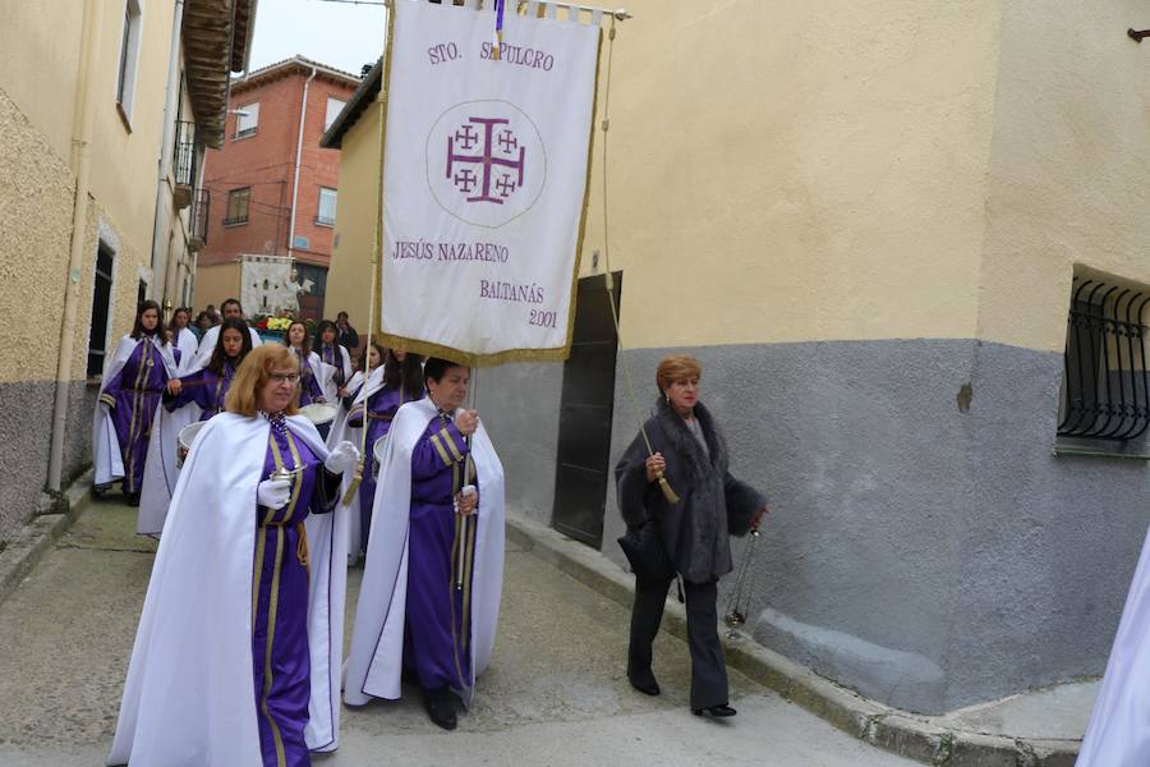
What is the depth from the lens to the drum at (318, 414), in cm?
389.3
